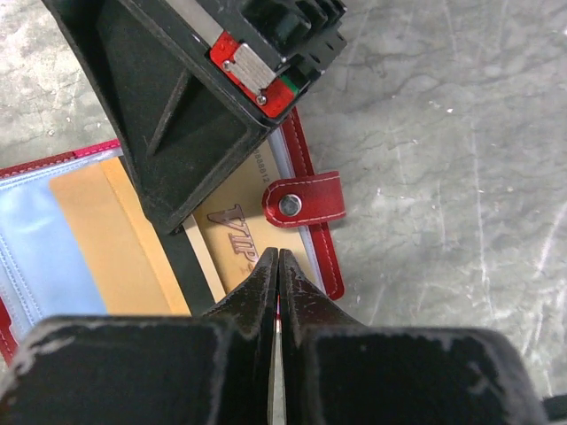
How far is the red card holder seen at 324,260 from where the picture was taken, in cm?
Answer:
17.6cm
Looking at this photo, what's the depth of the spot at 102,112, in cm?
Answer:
15.3cm
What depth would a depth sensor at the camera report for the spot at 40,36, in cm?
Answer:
14.6cm
